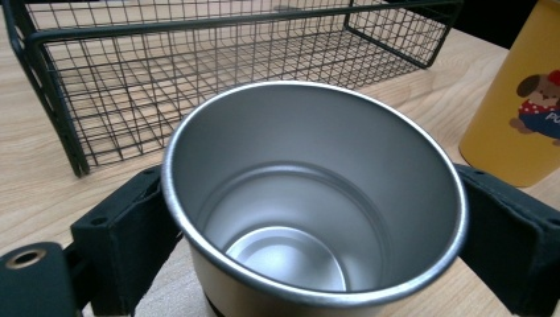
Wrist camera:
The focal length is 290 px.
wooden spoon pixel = not in frame
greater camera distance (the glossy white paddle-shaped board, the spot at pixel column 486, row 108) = not in this picture
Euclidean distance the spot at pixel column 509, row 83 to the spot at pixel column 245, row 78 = 0.203 m
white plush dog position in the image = not in this picture
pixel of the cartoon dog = column 538, row 105
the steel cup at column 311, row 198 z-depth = 0.127 m
